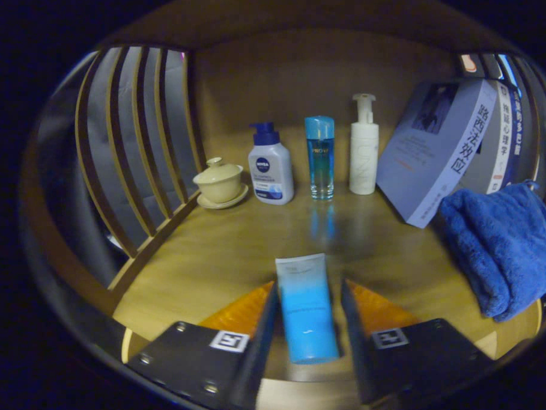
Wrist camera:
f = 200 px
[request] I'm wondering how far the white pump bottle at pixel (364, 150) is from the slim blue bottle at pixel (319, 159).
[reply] 70 millimeters
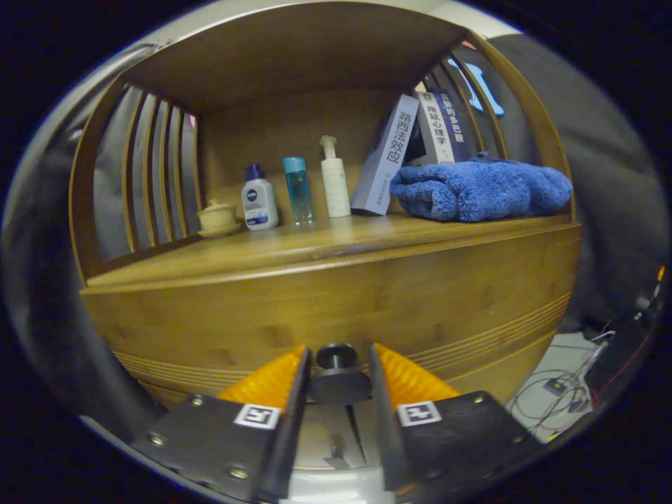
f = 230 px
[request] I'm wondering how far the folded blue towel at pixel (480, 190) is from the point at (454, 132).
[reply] 252 millimeters
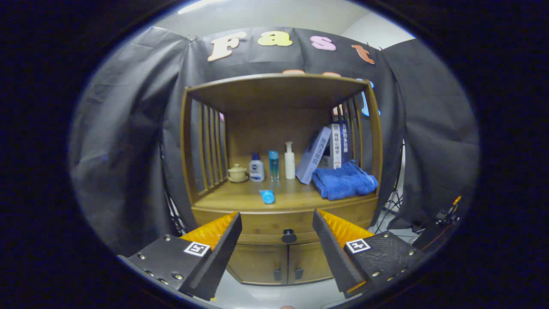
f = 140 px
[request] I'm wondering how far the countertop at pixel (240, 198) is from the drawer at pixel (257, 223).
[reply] 118 millimeters
